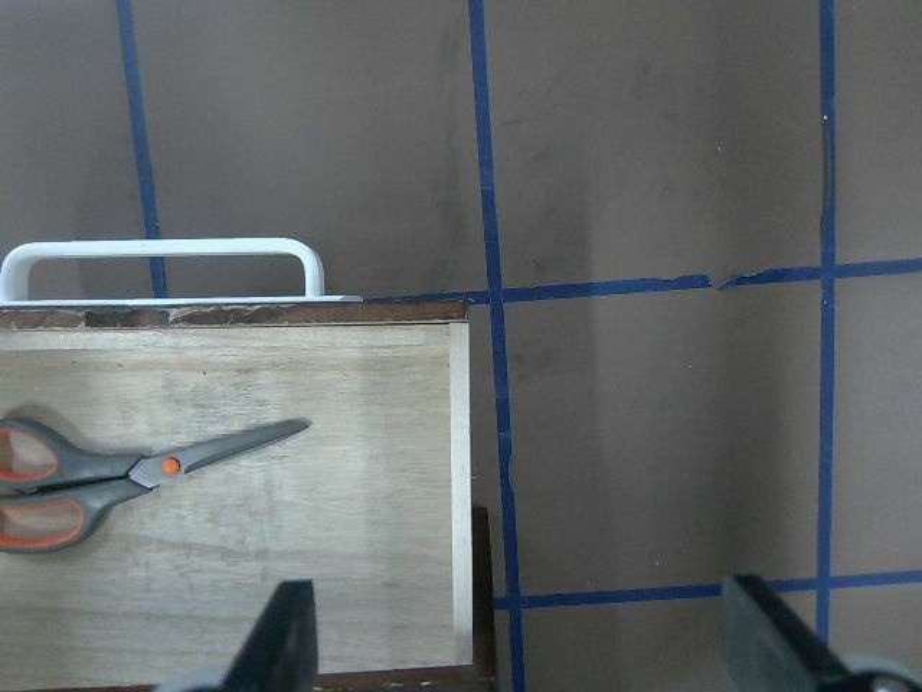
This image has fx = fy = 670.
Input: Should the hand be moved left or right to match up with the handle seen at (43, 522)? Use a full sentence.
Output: Horizontally, the handle seen at (43, 522) is offset from the gripper to the left.
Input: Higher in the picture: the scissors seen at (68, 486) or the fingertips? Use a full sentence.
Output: The scissors seen at (68, 486) is higher in the picture.
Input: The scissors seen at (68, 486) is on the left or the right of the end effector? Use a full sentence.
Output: The lateral correction needed for the scissors seen at (68, 486) is to the left.
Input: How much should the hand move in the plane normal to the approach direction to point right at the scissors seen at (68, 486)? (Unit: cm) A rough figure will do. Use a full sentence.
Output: It's 24 centimeters to the left and 4 centimeters down in the gripper's frame.
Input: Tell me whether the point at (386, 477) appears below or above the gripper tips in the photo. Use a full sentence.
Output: The point at (386, 477) appears above the gripper tips in the photo.
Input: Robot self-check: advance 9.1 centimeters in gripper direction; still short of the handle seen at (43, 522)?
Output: Yep.
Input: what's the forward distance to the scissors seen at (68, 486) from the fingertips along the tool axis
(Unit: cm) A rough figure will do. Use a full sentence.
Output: Moving straight along its axis, the tool tip reaches the level of the scissors seen at (68, 486) after 22 centimeters.
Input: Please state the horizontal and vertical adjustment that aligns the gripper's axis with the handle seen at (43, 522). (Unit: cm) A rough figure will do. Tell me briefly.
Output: You'd move 26 centimeters to the left and 6 centimeters down.
